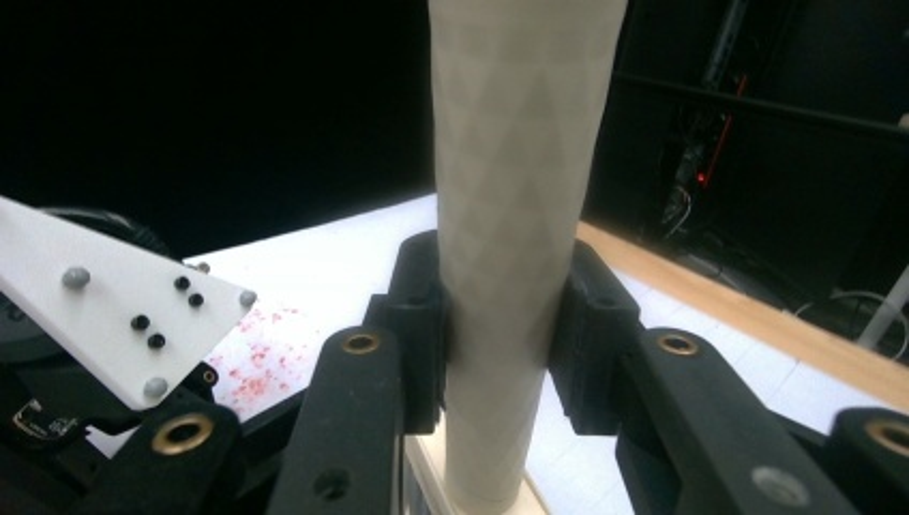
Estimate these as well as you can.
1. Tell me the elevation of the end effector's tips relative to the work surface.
~16.3 centimetres
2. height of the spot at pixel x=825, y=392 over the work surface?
~0.0 centimetres
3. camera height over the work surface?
~22.4 centimetres
